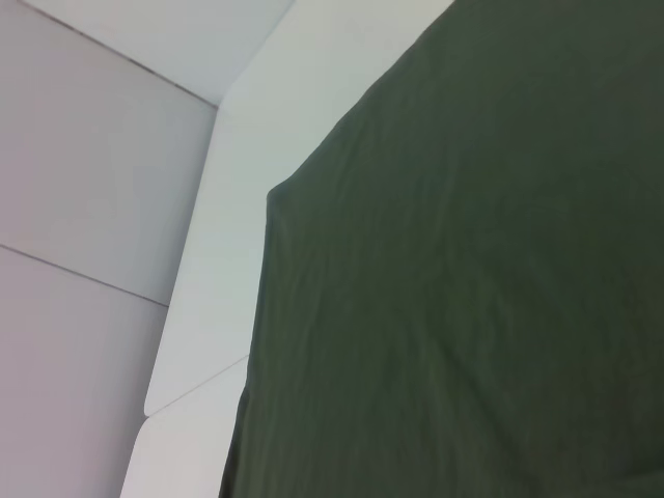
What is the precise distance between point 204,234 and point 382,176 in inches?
17.25

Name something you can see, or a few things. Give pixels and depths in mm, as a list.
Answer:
- shirt (467, 291): 358 mm

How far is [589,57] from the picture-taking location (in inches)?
13.62

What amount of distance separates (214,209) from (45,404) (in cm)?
32.7

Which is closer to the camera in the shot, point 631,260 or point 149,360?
point 631,260

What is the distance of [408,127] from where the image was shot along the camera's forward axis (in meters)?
0.49

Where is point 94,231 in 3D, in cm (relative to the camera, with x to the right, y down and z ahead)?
(-34.6, -2.8, 90.0)

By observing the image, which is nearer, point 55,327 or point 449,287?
point 449,287

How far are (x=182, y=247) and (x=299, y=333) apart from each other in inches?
20.01

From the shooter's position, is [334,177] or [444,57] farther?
[334,177]

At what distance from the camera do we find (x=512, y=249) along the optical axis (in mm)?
340

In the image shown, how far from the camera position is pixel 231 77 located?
1.04m

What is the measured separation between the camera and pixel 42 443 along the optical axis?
30.15 inches

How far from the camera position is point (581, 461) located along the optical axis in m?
0.26

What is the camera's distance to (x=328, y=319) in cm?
48.2

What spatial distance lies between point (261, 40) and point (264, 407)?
65.4 centimetres

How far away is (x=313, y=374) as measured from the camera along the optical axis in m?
0.47

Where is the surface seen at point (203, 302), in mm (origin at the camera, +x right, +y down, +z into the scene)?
(-163, 62, 765)
